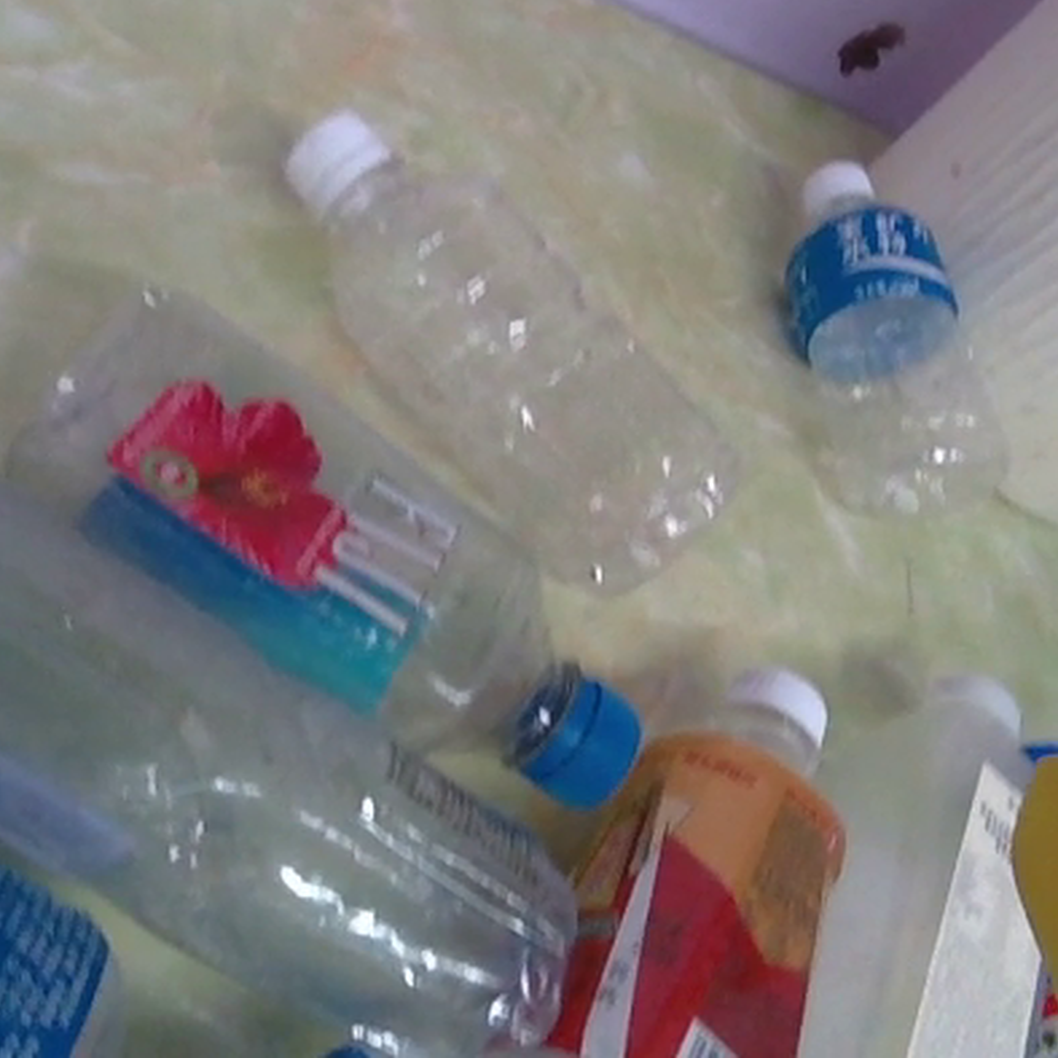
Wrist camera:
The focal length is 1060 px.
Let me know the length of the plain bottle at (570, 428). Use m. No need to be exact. about 0.16 m
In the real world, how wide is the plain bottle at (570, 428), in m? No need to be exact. about 0.06 m
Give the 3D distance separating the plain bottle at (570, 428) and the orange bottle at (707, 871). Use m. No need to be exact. about 0.12 m
